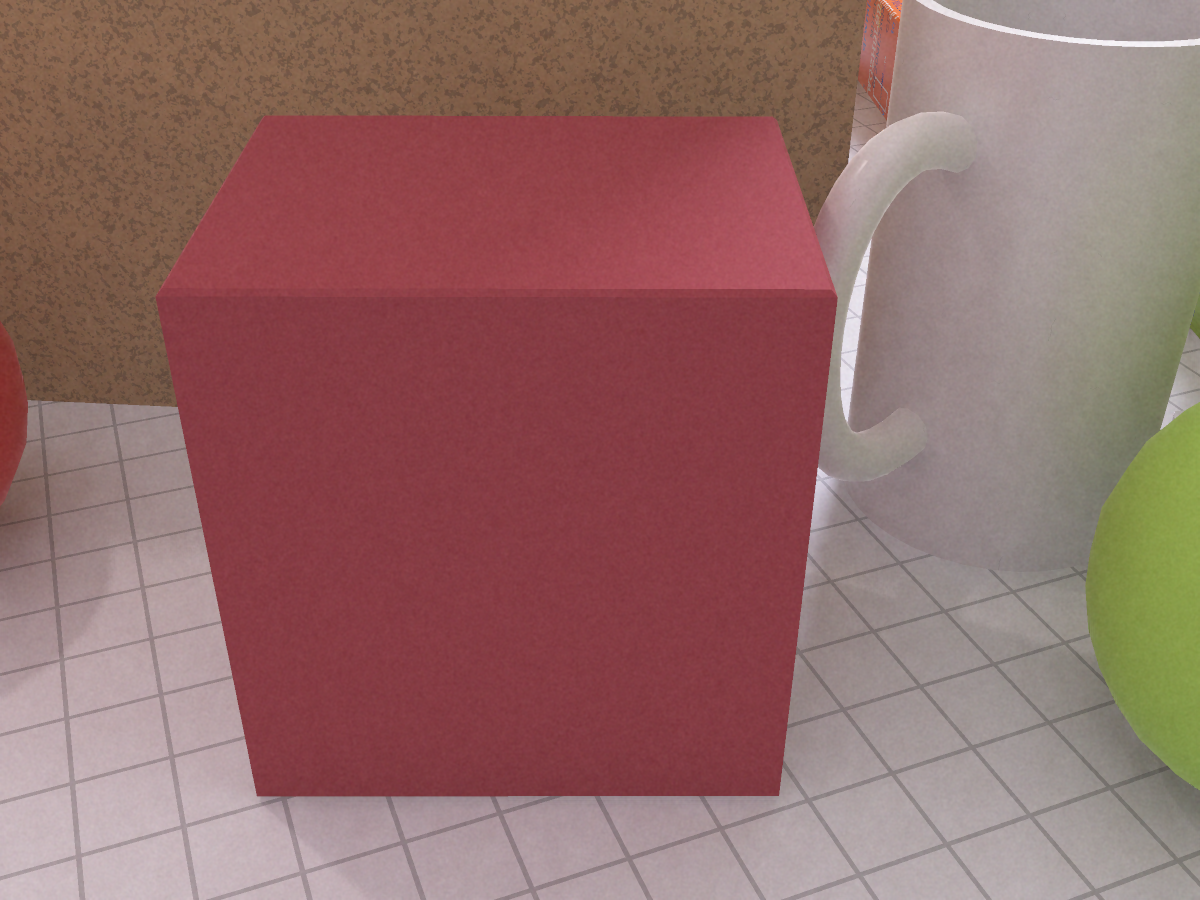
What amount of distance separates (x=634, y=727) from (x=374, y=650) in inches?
1.74

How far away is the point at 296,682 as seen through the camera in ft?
0.68

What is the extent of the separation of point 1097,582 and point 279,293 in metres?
0.14

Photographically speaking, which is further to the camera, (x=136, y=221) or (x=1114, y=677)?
(x=136, y=221)

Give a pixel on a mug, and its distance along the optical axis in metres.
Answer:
(1016, 271), 0.241 metres

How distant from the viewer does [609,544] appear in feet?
0.64

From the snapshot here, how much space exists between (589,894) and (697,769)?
27 millimetres

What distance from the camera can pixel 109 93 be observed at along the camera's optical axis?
0.28 metres

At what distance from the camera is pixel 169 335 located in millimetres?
174

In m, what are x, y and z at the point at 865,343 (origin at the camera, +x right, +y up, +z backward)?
(0.057, 0.023, -0.280)

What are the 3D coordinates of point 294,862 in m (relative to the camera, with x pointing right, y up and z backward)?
(-0.049, -0.067, -0.213)

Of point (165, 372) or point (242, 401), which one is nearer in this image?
point (242, 401)

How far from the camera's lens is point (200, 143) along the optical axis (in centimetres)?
28.9

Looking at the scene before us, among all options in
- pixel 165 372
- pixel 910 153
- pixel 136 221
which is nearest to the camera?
pixel 910 153

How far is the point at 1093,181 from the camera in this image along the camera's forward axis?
0.23 meters

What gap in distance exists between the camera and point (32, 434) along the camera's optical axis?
1.043 ft

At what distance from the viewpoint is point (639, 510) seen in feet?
0.62
